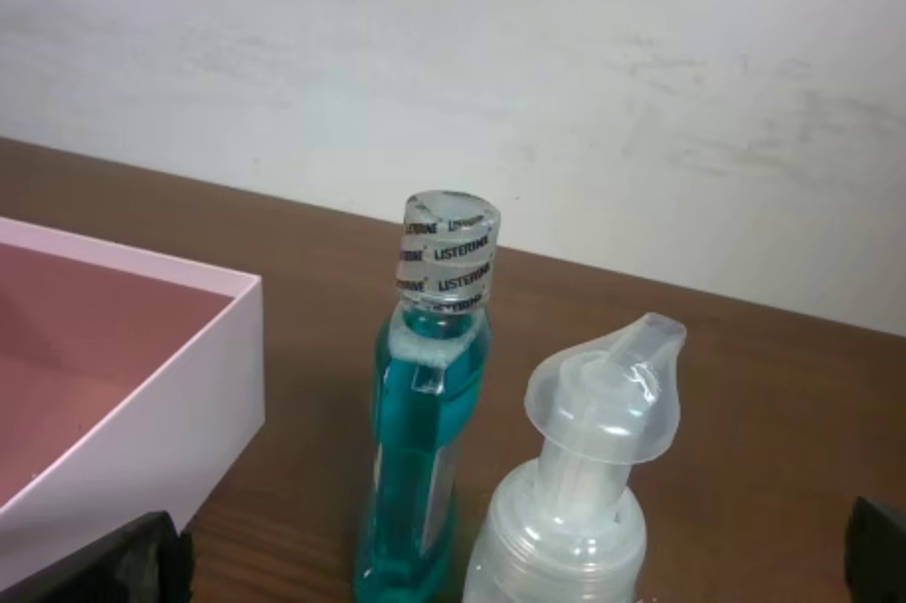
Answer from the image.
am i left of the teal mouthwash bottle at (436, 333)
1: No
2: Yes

1: No

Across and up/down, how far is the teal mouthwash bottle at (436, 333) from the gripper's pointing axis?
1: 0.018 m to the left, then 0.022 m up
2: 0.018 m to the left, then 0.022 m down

2: 0.018 m to the left, then 0.022 m down

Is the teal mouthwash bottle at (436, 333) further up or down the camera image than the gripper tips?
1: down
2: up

2: up

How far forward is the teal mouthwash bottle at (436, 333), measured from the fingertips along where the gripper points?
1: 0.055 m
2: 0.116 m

2: 0.116 m

